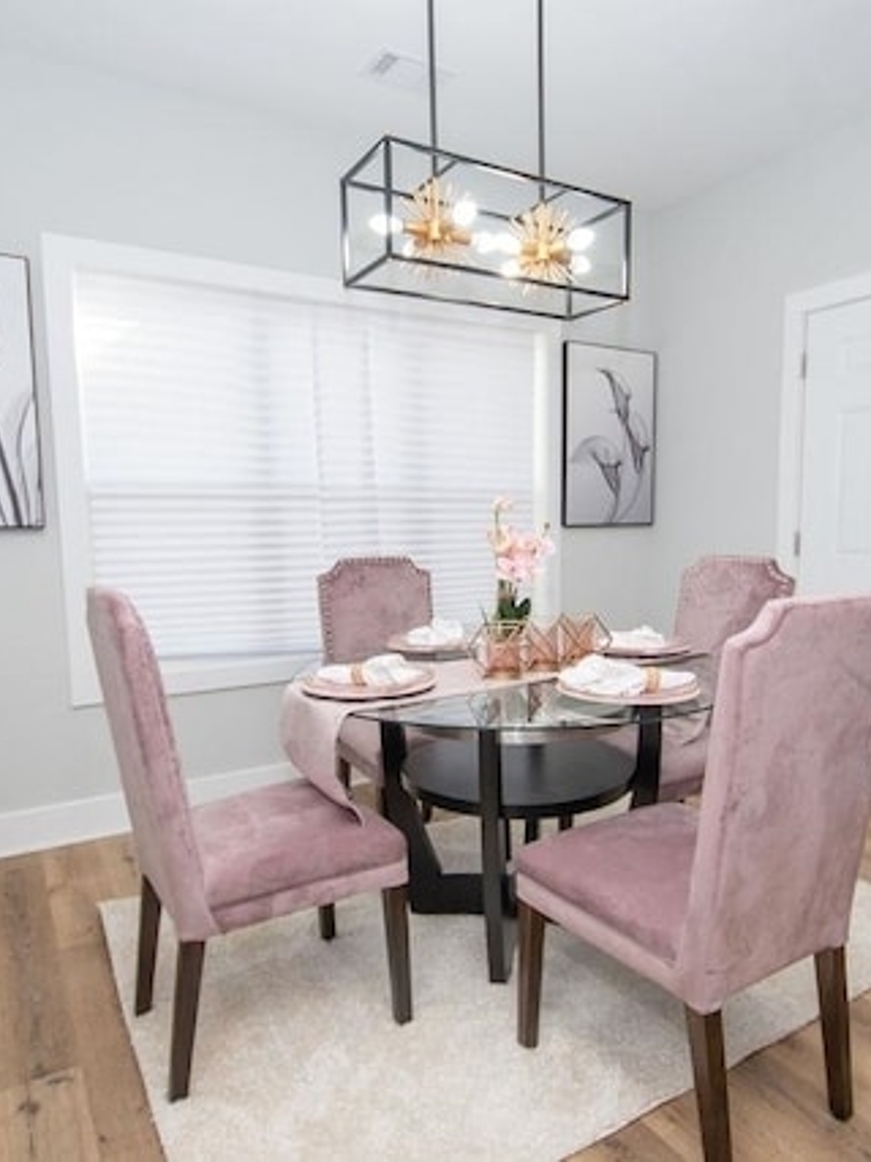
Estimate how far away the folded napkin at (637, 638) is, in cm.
234.8
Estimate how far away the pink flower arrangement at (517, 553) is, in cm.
198.6
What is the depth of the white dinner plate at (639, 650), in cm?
228.5
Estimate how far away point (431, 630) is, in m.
2.42
